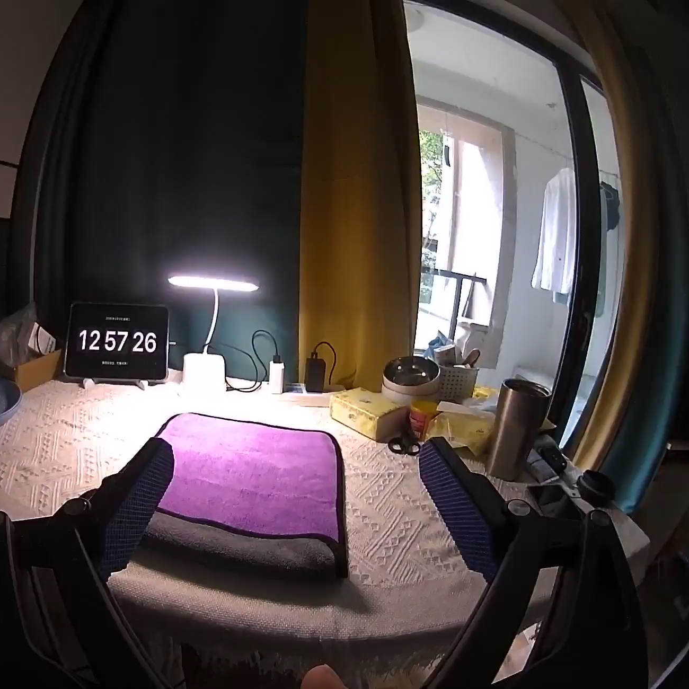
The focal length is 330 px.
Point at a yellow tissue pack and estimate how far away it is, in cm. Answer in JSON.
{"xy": [367, 412], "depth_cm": 55.6}
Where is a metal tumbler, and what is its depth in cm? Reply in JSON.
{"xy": [522, 400], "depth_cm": 38.7}
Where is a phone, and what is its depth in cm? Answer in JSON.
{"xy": [552, 501], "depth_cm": 32.6}
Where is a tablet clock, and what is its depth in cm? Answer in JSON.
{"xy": [113, 341], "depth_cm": 65.4}
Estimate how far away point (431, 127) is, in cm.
196.1
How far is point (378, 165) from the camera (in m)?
0.580
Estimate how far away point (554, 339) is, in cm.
202.6
